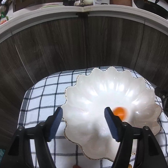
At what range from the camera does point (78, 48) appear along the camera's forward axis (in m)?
0.528

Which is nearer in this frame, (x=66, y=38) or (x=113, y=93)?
(x=113, y=93)

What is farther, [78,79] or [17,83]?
[17,83]

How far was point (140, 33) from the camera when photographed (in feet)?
0.848

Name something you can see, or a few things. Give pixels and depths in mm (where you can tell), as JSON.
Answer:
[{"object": "checked cloth", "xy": [43, 93], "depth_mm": 289}, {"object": "scalloped white bowl", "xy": [97, 90], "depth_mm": 270}, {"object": "small orange fruit", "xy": [120, 112]}]

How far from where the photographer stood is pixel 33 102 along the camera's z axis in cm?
25.7

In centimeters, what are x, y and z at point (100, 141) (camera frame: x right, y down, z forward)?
(4.3, 14.5, 15.9)

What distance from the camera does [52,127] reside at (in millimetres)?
70

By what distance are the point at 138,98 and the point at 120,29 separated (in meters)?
0.356

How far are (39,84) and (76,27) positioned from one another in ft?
1.337

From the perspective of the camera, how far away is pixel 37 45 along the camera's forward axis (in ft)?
0.992

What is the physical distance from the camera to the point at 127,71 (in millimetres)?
254

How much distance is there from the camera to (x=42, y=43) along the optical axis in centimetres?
32.0

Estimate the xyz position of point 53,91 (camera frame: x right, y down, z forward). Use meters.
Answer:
(-0.121, 0.031, 0.293)

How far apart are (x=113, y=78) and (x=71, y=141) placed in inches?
9.34

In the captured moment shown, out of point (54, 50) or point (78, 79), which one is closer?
point (78, 79)

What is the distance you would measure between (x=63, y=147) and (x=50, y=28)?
0.493m

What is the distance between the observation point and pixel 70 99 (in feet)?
0.695
